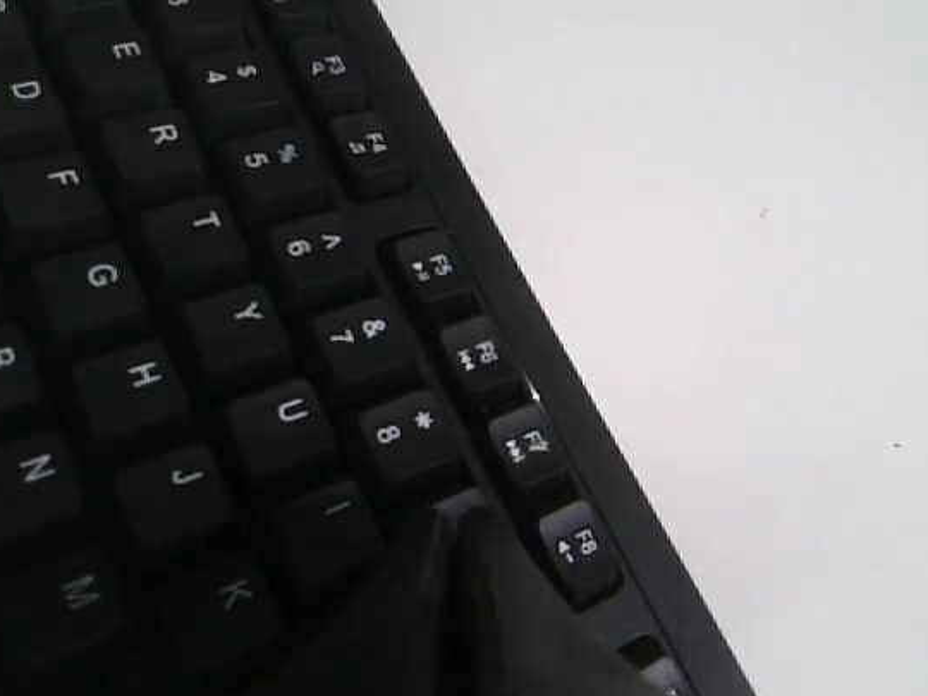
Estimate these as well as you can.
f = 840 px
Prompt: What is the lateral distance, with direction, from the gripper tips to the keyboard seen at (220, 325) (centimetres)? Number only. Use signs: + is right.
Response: -3.8

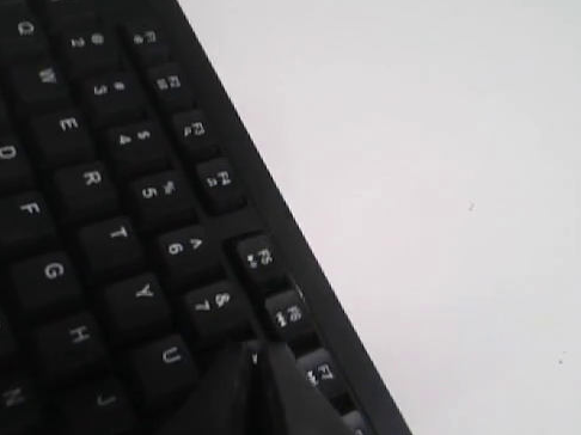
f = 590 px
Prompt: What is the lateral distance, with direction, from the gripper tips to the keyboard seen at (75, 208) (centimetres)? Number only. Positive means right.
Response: -4.8

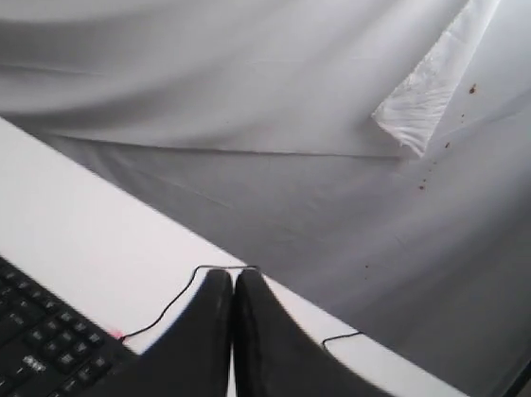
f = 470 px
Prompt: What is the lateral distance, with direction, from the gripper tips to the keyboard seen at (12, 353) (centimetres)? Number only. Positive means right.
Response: -19.1

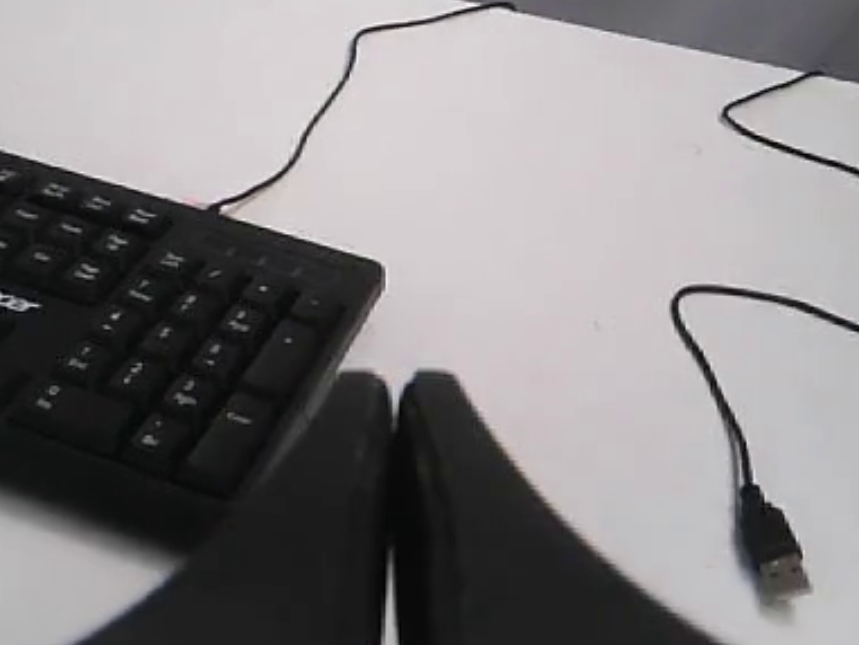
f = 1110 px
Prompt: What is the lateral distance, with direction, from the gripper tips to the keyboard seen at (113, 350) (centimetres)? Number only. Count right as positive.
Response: -8.8

